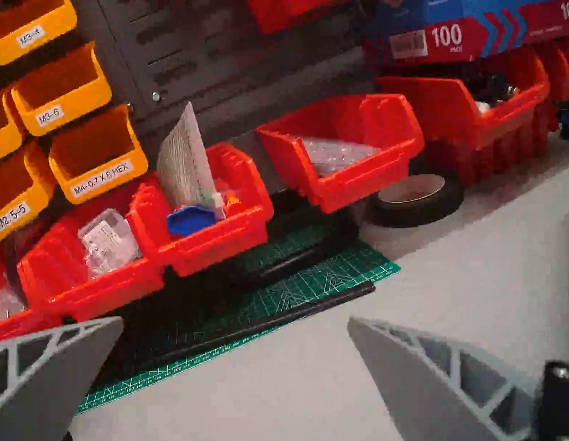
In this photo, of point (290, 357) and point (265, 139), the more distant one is point (265, 139).
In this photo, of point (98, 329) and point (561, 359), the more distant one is point (561, 359).
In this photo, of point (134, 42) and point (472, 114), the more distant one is point (134, 42).
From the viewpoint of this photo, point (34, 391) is 6.4 cm away.
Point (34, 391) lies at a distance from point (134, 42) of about 40.7 cm.
